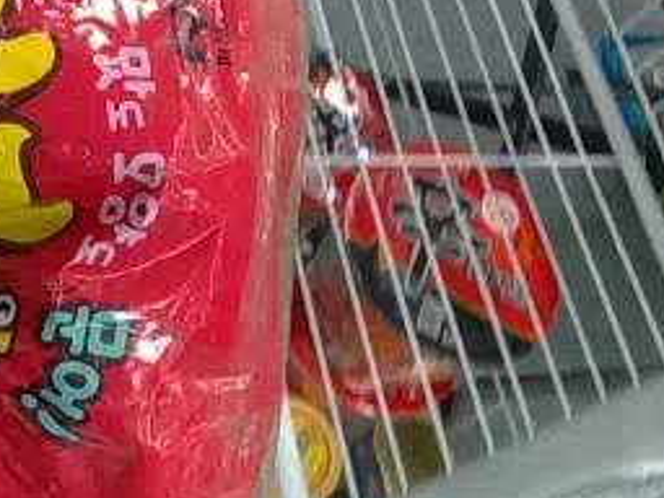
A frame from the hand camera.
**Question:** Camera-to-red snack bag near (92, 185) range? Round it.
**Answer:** approximately 16 centimeters

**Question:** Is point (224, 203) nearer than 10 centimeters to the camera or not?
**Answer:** no

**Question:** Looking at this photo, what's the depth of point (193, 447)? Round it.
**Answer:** approximately 18 centimeters

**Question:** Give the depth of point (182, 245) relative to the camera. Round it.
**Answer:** approximately 17 centimeters

